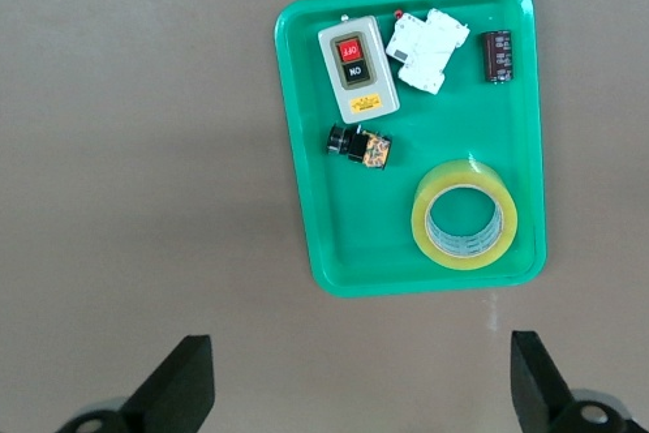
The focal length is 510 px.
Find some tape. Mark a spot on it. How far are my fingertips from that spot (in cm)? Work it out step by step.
Where the fingertips would meet: pixel (364, 342), depth ~ 16.4 cm
Tape: pixel (475, 251), depth ~ 54.8 cm
Ahead = object depth - fingertip depth = 54.8 - 16.4 = 38.4 cm
Right of the fingertips ~ 9.6 cm
Down from the fingertips ~ 4.5 cm
Distance = sqrt(ahead**2 + right**2 + down**2) = sqrt(38.4**2 + 9.6**2 + 4.5**2) = 39.8 cm
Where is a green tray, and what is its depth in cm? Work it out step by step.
Location: (364, 253)
Opposite edges: (294, 151), (540, 126)
Size in pixels = sqrt((540 - 294)**2 + (151 - 126)**2) = 247 px
True size ~ 26.3 cm
Distance from the camera = focal length * true size / size in pixels = 510 * 26.3 / 247 = 54.3 cm
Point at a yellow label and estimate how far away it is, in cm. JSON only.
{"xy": [364, 103], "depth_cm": 50.7}
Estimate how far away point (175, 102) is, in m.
0.568
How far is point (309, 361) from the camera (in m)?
0.638
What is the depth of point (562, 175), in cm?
56.4
